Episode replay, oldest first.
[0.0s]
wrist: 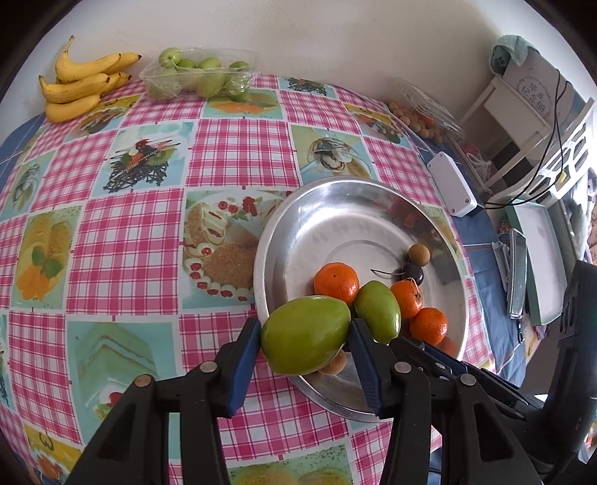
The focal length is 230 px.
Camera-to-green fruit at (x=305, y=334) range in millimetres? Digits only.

98

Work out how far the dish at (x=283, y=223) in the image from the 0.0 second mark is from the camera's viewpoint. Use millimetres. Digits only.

180

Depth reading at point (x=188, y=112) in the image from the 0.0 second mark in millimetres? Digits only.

233

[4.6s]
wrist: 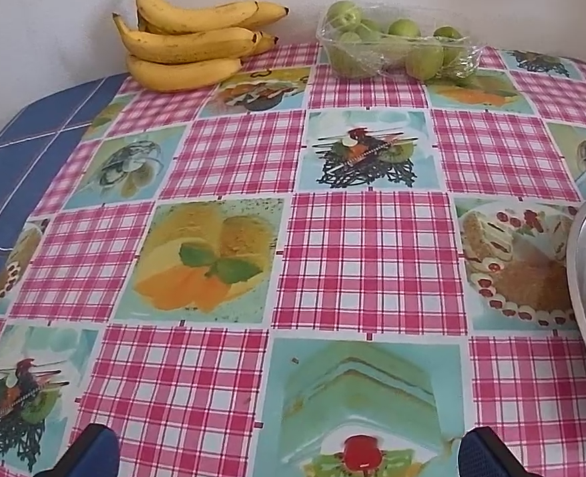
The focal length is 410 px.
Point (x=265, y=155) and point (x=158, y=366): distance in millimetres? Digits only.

205

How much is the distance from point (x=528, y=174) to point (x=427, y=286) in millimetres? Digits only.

156

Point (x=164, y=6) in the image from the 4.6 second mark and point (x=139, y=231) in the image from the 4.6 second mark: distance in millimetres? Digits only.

322

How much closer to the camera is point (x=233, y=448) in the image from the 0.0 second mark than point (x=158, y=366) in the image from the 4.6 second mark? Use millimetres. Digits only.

115

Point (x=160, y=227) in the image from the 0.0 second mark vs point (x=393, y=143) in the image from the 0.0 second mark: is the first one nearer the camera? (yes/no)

yes

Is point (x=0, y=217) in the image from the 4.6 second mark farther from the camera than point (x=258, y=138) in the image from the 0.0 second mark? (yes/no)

yes

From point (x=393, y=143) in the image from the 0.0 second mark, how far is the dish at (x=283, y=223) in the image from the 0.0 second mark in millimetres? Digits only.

291

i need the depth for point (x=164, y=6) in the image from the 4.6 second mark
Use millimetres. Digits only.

449

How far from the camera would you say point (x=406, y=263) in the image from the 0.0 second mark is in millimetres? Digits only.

222

